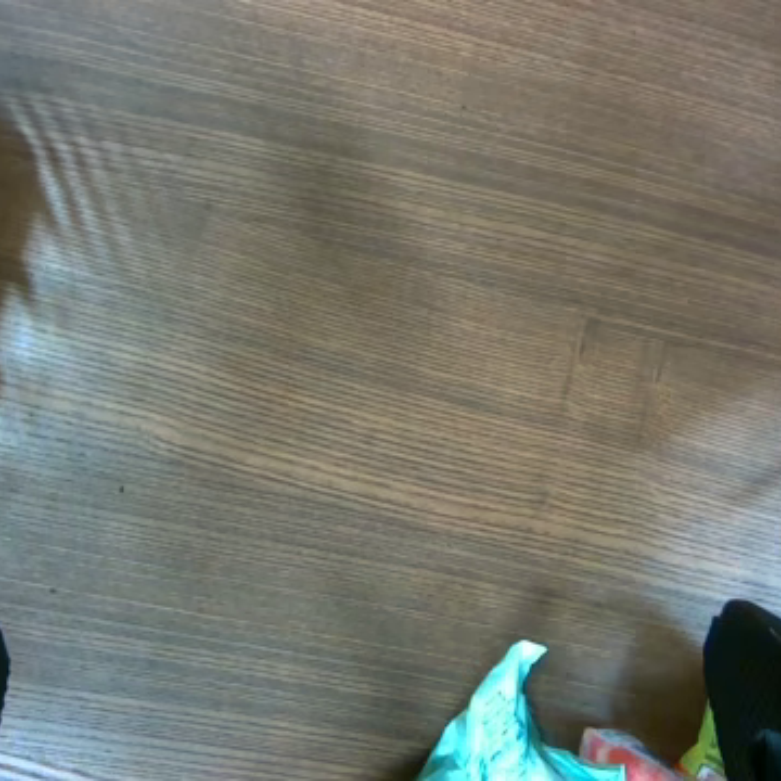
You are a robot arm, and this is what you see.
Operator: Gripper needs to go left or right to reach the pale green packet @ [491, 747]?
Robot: right
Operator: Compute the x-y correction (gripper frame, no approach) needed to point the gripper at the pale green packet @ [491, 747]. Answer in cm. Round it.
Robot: right 5 centimetres and down 15 centimetres
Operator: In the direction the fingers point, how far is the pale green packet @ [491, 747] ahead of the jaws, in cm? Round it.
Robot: about 9 centimetres
